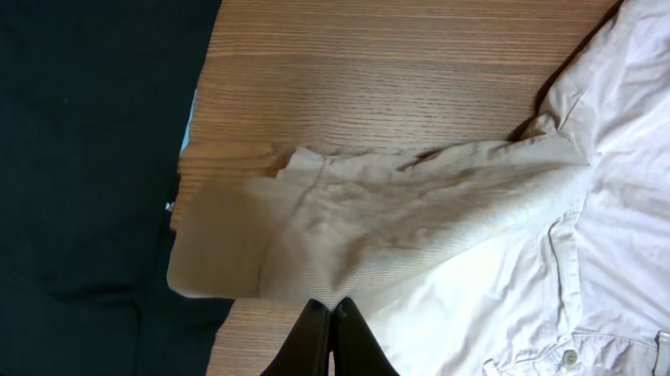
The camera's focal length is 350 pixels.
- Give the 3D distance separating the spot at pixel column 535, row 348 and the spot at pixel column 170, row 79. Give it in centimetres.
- 47.2 cm.
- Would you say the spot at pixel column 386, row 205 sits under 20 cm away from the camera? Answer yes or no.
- No.
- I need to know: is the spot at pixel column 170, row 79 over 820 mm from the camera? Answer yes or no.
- No.
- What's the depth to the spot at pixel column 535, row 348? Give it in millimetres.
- 370 mm.
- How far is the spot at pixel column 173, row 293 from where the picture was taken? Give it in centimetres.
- 35.3 cm.
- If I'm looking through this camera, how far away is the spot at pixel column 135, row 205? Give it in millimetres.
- 341 mm.
